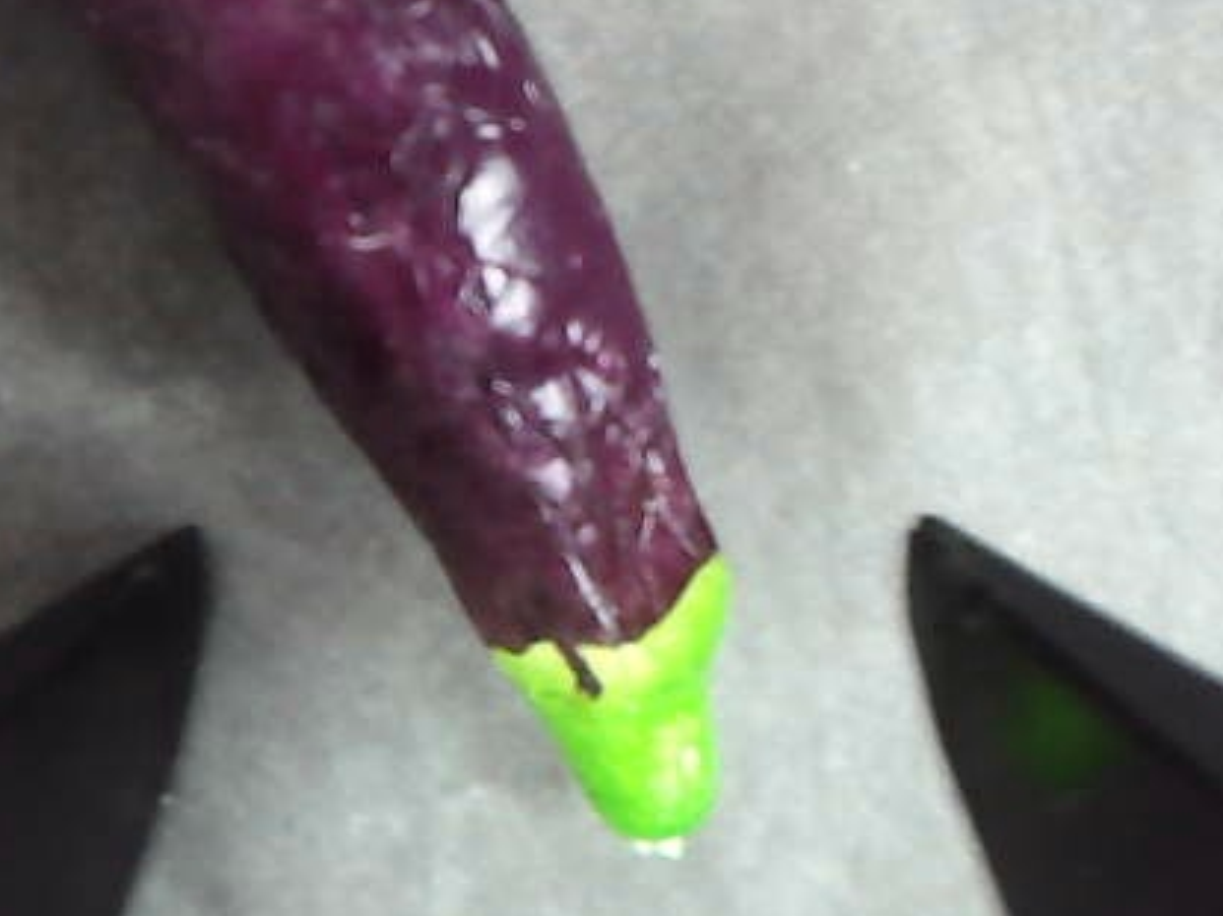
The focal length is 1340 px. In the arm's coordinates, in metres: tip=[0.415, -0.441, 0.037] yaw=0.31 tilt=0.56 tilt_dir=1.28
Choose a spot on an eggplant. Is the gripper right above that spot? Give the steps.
Eggplant: pixel (332, 113)
Going straight down, the gripper lands at: (556, 566)
Offset right in the image ~ -0.026 m
Offset up in the image ~ 0.039 m
Image right, in the arm's axes = (cos(yaw), sin(yaw)) = (cos(0.31), sin(0.31)) = (0.952, 0.305)
Image up, in the arm's axes = (-sin(yaw), cos(yaw)) = (-0.305, 0.952)
Move = offset right * image right + offset up * image up = -0.026 * (0.952, 0.305) + 0.039 * (-0.305, 0.952) = (-0.037, 0.029) m
Goal = tip + move = (0.415, -0.441) + (-0.037, 0.029) = (0.378, -0.412) m
Distance to move = sqrt((-0.037)**2 + 0.029**2) = 0.047 m
Lined up (within 0.02 m)? 0.047 >= 0.02, so no
